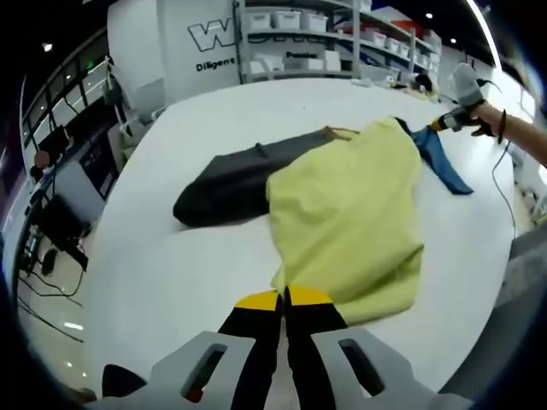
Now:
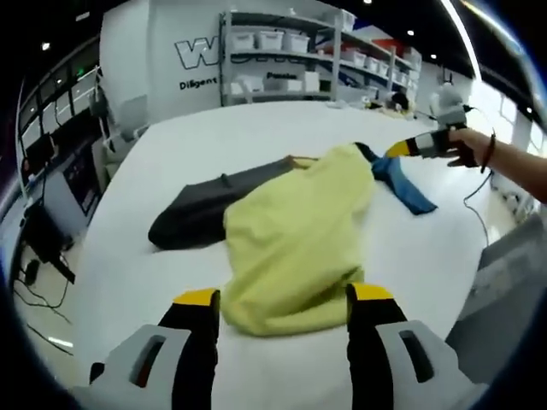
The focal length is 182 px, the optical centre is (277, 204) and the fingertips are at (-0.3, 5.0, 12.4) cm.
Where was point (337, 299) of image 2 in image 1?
[397, 284]
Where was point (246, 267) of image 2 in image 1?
[298, 247]
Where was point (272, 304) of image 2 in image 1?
[332, 290]
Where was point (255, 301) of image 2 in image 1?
[312, 287]
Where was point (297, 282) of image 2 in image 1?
[358, 265]
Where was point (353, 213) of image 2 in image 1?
[411, 188]
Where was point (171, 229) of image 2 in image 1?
[201, 203]
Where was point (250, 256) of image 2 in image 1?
[301, 234]
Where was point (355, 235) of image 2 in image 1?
[413, 212]
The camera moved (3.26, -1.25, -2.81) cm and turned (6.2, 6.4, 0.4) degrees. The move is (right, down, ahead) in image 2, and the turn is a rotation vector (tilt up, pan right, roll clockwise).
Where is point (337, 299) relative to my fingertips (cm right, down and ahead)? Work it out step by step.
Same point in image 1: (397, 284)
Lens distortion: too large to triangulate
Depth ≈ 15.4 cm
Right of the camera ≈ 5.9 cm
Down from the camera ≈ 9.3 cm
From the fingertips = (right, down, depth) - fingertips = (5.9, 9.3, 15.4) - (-0.3, 5.0, 12.4) = (6.2, 4.3, 3.0) cm
If I closed now, would that point be between the fingertips? no
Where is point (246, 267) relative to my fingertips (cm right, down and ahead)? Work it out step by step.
Same point in image 1: (298, 247)
Lens distortion: small
Without the rotation = (298, 247) rotated by (-6.2, -6.4, -0.4) degrees = (278, 268)
Shift in x = 278 - 246 = 32 px
Pixels from centre = 278 - 277 = 1 px
Depth = (focal length · move right - pixels from centre · move ahead) / shift = (182 · 3.26 - 1 · (-2.81)) / 32 = (593.32 - (-2.81)) / 32 = 596.13 / 32 = 18.6 cm
Right of the camera ≈ -3.3 cm
Down from the camera ≈ 6.8 cm
From the fingertips = (right, down, depth) - fingertips = (-3.3, 6.8, 18.6) - (-0.3, 5.0, 12.4) = (-3.0, 1.8, 6.2) cm
If I closed now, would that point be between the fingertips? no
